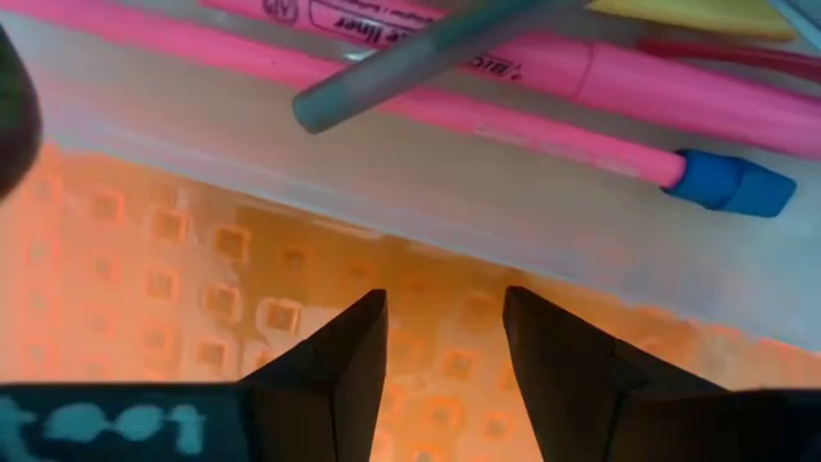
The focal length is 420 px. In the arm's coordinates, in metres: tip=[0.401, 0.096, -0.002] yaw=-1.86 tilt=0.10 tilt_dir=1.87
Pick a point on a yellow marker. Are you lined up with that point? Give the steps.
Yellow marker: pixel (748, 18)
Where the gripper would land: (451, 306)
Error right in the picture ≈ 0.051 m
Error up in the picture ≈ 0.067 m
Picture right, in the arm's axes = (cos(yaw), sin(yaw)) = (cos(-1.86), sin(-1.86)) = (-0.285, -0.958)
Picture up, in the arm's axes = (-sin(yaw), cos(yaw)) = (0.958, -0.285)
Move = error right × picture right + error up × picture up = 0.051 × (-0.285, -0.958) + 0.067 × (0.958, -0.285) = (0.050, -0.068) m
Goal = tip + move = (0.401, 0.096) + (0.050, -0.068) = (0.451, 0.028) m
Distance to move = √(0.050² + (-0.068)²) = 0.084 m
Lined up (within 0.02 m)? 0.084 ≥ 0.02, so no
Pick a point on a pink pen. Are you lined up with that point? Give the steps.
Pink pen: pixel (725, 184)
Where the gripper would land: (451, 306)
Error right in the picture ≈ 0.055 m
Error up in the picture ≈ 0.037 m
Picture right, in the arm's axes = (cos(yaw), sin(yaw)) = (cos(-1.86), sin(-1.86)) = (-0.285, -0.958)
Picture up, in the arm's axes = (-sin(yaw), cos(yaw)) = (0.958, -0.285)
Move = error right × picture right + error up × picture up = 0.055 × (-0.285, -0.958) + 0.037 × (0.958, -0.285) = (0.020, -0.063) m
Goal = tip + move = (0.401, 0.096) + (0.020, -0.063) = (0.421, 0.033) m
Distance to move = √(0.020² + (-0.063)²) = 0.066 m
Lined up (within 0.02 m)? 0.066 ≥ 0.02, so no
